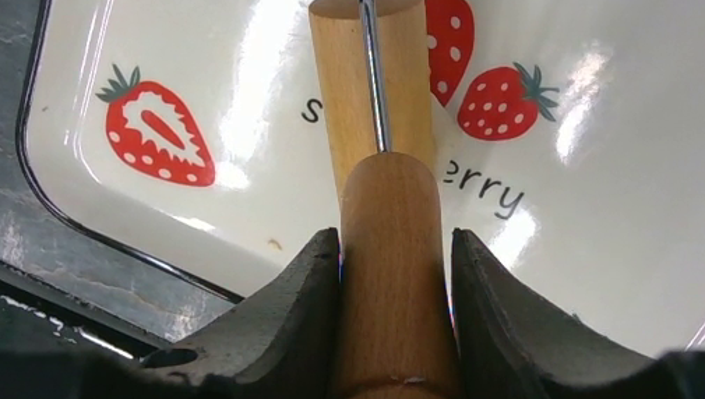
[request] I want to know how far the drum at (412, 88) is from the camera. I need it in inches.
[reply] 7.7
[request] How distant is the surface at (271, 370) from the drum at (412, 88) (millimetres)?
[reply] 141
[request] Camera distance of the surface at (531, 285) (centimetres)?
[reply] 28.5
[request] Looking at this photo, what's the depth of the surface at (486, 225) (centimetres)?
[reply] 27.9
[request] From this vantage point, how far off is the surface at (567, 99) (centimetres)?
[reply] 25.0
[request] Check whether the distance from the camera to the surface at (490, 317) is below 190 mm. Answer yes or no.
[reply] Yes
